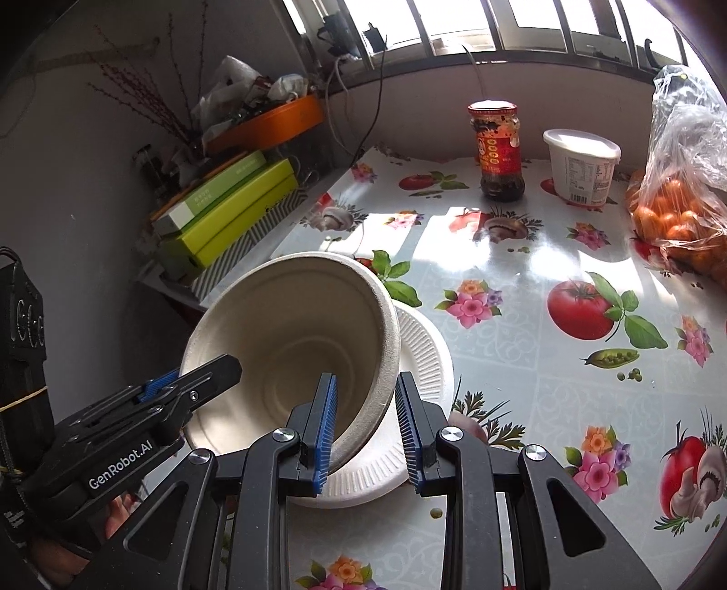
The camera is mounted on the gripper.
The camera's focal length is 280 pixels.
The distance separating the white plates at pixel (427,363) and the surface at (365,255) is roughly nineteen centimetres.
Comparing the surface at (322,218) with the white plates at pixel (427,363), the nearer to the camera is the white plates at pixel (427,363).
The direct distance between the surface at (158,326) and the surface at (586,201) works out to one hundred twenty-six centimetres.
In the depth comparison of the surface at (586,201) and the surface at (178,208), the closer one is the surface at (586,201).
